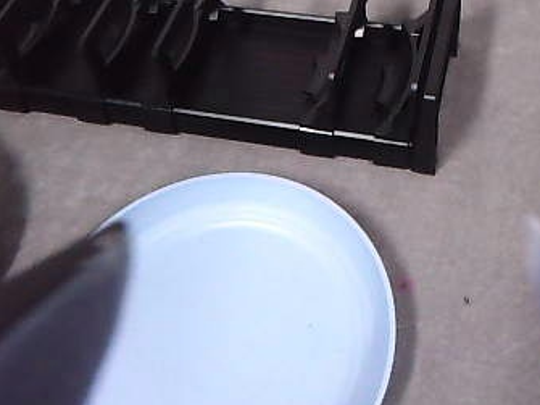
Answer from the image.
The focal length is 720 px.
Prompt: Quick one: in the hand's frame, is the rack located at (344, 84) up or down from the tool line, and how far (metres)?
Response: Down: 0.101 m.

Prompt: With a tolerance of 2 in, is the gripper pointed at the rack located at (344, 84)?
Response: Nope.

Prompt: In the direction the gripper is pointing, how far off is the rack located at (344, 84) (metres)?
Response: About 0.359 m.

